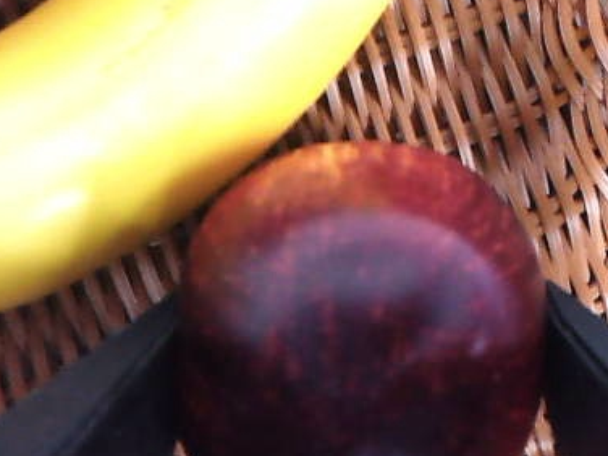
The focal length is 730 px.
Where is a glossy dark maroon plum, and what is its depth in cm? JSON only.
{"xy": [363, 287], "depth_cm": 9.0}
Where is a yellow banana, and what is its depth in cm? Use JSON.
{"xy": [21, 162], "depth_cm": 10.1}
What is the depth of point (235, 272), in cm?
9.4
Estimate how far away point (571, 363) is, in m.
0.10
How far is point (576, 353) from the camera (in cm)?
9.8
